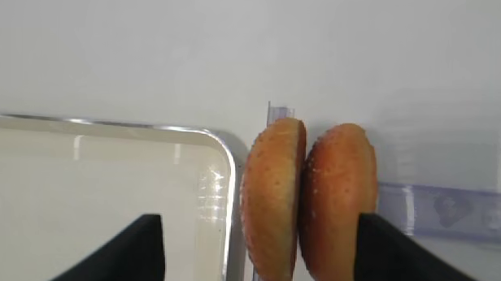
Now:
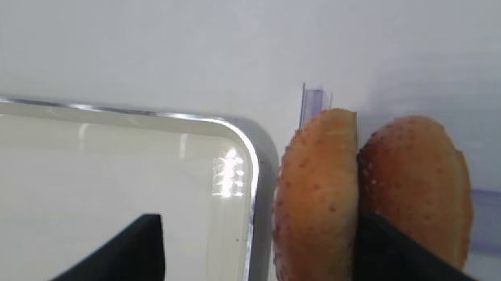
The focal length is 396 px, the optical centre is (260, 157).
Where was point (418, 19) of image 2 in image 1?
[359, 53]
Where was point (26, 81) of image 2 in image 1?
[44, 104]
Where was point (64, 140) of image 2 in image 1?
[76, 152]
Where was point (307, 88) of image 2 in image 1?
[273, 105]
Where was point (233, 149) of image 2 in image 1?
[215, 157]
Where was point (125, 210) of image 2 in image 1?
[126, 209]
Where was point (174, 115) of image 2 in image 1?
[168, 128]
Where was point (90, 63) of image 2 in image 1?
[99, 89]
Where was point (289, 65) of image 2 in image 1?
[260, 89]
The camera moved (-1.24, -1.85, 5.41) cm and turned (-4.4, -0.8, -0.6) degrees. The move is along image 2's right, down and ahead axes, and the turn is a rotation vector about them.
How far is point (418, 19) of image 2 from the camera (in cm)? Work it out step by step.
In image 1: (359, 53)
Lens distortion: small
Without the rotation = (359, 53) rotated by (4.4, 0.8, 0.6) degrees = (369, 20)
Disparity in x = 369 - 418 = -49 px
Pixels from centre = 369 - 260 = 109 px
Depth = (focal length * move right - pixels from centre * move ahead) / disparity = (396 * (-1.24) - 109 * 5.41) / (-49) = (-491.04 - 589.69) / (-49) = -1080.73 / (-49) = 22.1 cm
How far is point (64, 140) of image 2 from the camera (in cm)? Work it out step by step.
In image 1: (76, 152)
Lens distortion: small
Without the rotation = (76, 152) rotated by (4.4, 0.8, 0.6) degrees = (82, 120)
Disparity in y = 120 - 140 = -20 px
Pixels from centre = 120 - 157 = -37 px
Depth = (focal length * move down - pixels from centre * move ahead) / disparity = (396 * (-1.85) - (-37) * 5.41) / (-20) = (-732.6 - (-200.17)) / (-20) = -532.43 / (-20) = 26.6 cm
